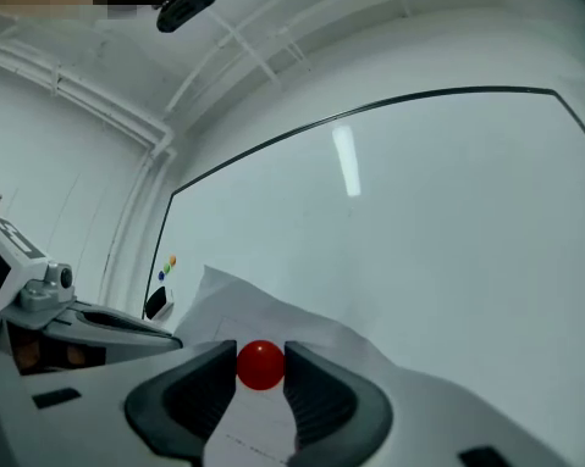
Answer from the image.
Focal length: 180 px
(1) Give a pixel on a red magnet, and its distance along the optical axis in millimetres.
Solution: column 260, row 363, 92 millimetres
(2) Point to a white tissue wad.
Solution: I can't answer that: there isn't a white tissue wad in the photo.
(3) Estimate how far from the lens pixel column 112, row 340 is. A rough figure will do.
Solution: About 71 millimetres
